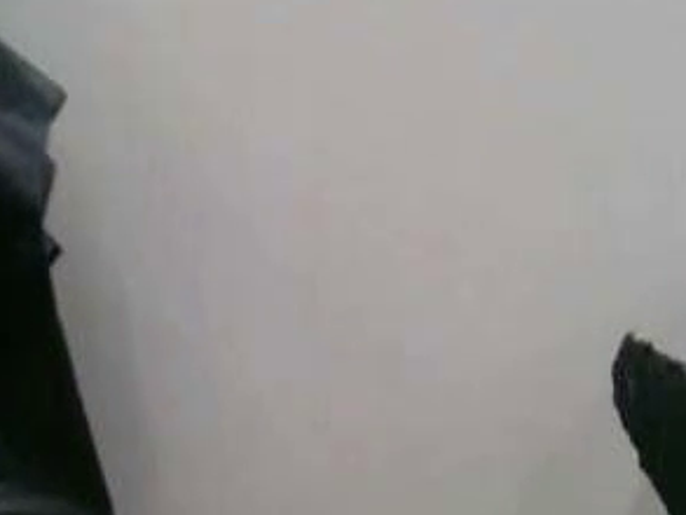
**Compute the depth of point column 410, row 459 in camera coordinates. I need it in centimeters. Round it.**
54 cm.

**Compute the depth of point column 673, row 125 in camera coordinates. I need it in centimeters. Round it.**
53 cm.

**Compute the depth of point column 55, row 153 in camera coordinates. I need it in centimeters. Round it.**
46 cm.

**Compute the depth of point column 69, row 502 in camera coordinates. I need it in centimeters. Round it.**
40 cm.

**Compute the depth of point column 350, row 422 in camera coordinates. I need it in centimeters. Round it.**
53 cm.

